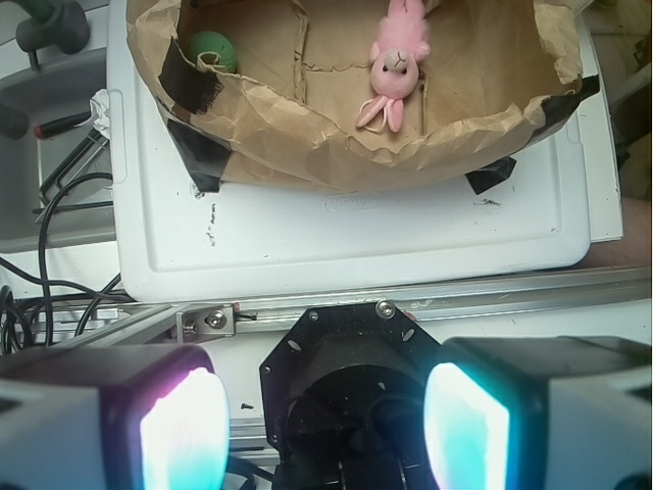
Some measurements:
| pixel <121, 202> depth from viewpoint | 29 cm |
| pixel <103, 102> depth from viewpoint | 31 cm |
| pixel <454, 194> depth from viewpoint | 28 cm |
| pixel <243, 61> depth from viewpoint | 29 cm |
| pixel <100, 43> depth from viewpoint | 32 cm |
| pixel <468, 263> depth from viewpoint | 28 cm |
